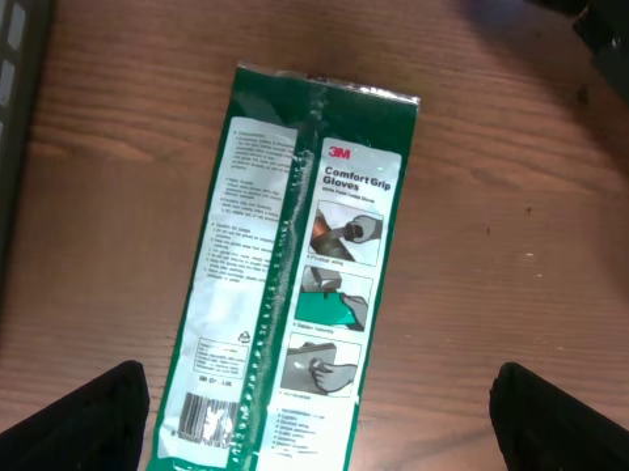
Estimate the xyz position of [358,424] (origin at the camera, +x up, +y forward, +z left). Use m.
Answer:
(-0.141, 0.315, -0.033)

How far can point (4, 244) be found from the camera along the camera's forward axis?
0.30m

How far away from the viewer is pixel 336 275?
0.32 m

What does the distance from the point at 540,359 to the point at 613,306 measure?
0.07 metres

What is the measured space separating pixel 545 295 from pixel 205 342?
0.865 ft

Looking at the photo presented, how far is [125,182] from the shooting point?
313mm

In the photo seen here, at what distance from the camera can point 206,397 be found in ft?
0.98

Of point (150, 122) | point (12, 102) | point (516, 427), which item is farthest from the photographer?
point (150, 122)

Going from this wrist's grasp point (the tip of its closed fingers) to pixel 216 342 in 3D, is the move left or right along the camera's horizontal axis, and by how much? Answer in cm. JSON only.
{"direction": "left", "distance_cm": 6.9}

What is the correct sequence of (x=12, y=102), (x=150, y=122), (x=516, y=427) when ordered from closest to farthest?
(x=516, y=427)
(x=12, y=102)
(x=150, y=122)

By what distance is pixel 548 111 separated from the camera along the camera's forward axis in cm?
34.5

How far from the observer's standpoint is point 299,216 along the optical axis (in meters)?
0.32

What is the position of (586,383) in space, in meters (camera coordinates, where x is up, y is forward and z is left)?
(-0.117, 0.331, -0.214)

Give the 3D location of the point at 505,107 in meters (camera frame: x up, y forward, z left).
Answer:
(0.103, 0.342, -0.154)

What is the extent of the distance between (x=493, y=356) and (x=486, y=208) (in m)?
0.12

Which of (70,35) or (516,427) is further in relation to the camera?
(70,35)

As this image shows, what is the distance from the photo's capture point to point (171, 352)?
0.31 meters

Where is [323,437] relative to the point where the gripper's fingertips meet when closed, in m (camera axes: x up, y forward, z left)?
(-0.111, 0.209, -0.006)

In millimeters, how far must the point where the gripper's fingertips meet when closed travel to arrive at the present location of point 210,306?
224

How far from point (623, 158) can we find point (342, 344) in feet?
0.91

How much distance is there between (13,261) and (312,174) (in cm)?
22.4

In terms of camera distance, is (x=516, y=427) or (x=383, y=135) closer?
(x=516, y=427)

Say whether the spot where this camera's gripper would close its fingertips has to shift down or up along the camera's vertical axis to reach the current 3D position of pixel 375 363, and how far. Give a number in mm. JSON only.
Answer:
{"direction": "down", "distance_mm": 62}

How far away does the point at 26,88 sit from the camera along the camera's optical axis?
0.960ft

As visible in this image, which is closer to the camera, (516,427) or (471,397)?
(516,427)

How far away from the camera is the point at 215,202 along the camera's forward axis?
1.026 ft

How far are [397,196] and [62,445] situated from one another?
284 mm
